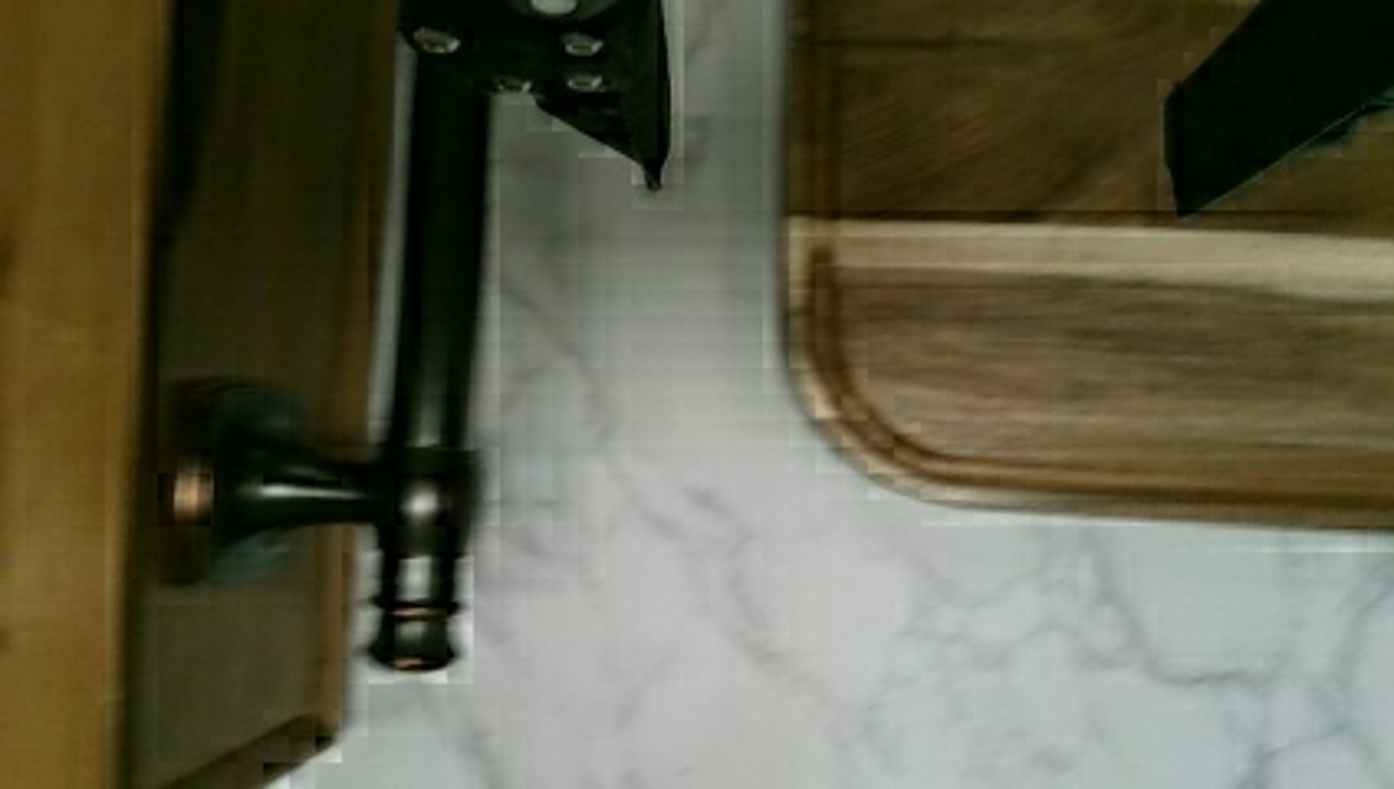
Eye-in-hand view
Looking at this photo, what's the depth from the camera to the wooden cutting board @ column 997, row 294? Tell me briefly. 31.4 centimeters or so.
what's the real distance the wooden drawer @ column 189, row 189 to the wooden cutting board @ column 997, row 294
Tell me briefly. About 22.3 centimeters.
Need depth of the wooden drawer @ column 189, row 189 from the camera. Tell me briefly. Roughly 22.8 centimeters from the viewpoint.
